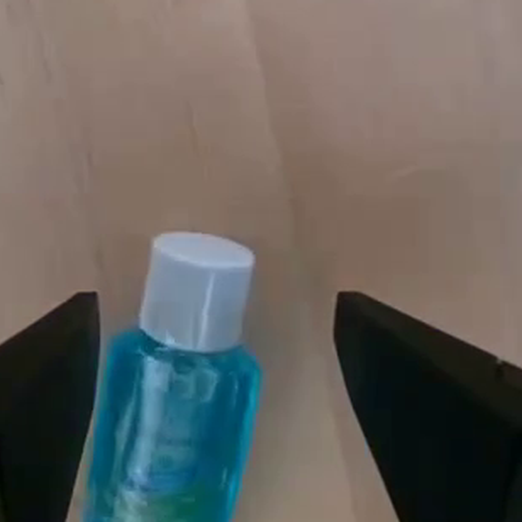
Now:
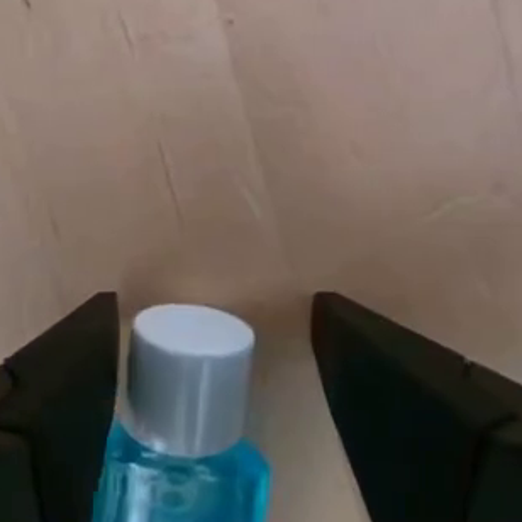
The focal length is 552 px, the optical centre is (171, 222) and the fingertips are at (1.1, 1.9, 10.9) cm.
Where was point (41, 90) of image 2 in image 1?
[85, 43]
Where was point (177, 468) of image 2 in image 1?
[184, 361]
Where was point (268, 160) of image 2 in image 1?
[278, 119]
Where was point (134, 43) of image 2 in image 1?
[169, 5]
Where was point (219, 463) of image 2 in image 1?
[219, 360]
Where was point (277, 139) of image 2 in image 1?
[286, 102]
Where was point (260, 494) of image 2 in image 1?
[252, 391]
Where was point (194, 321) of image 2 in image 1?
[203, 244]
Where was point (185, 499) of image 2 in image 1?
[189, 387]
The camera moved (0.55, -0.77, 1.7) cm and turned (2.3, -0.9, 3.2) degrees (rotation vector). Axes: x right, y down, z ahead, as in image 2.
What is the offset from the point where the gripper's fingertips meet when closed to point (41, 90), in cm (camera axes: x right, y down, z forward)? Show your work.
Same point in image 1: (85, 43)
Lens distortion: small
With the camera's turn undone = (85, 43) rotated by (-2.3, 0.9, -3.2) degrees = (86, 72)
Parallax in x = 86 − 41 = 45 px
Pixels from centre = 86 − 171 = -85 px
Depth = (focal length × move right − pixels from centre × move ahead) / parallax = (552 × 0.55 − (-85) × 1.7) / 45 = (303.6 − (-144.5)) / 45 = 448.1 / 45 = 10.0 cm
Right of the camera = (x − centre x) × depth / focal length = (41 − 171) × 10.0 / 552 = -2.4 cm
Down from the camera = (y − centre y) × depth / focal length = (90 − 222) × 10.0 / 552 = -2.4 cm
Offset = (right, down, depth) − fingertips = (-2.4, -2.4, 10.0) − (1.1, 1.9, 10.9) = (-3.5, -4.3, -0.9) cm
Between the fingers? no
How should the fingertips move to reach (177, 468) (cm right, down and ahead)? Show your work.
Same point in image 1: (184, 361)
Lens distortion: small
With the camera's turn undone = (184, 361) rotated by (-2.3, 0.9, -3.2) degrees = (201, 384)
Parallax in y = 384 − 468 = -84 px
Pixels from centre = 384 − 222 = 162 px
Depth = (focal length × move down − pixels from centre × move ahead) / parallax = (552 × (-0.77) − 162 × 1.7) / (-84) = (-425.04 − 275.4) / (-84) = -700.44 / (-84) = 8.3 cm
Right of the camera = (x − centre x) × depth / focal length = (177 − 171) × 8.3 / 552 = 0.1 cm
Down from the camera = (y − centre y) × depth / focal length = (468 − 222) × 8.3 / 552 = 3.7 cm
Offset = (right, down, depth) − fingertips = (0.1, 3.7, 8.3) − (1.1, 1.9, 10.9) = (-1.0, 1.8, -2.6) cm
Between the fingers? maybe
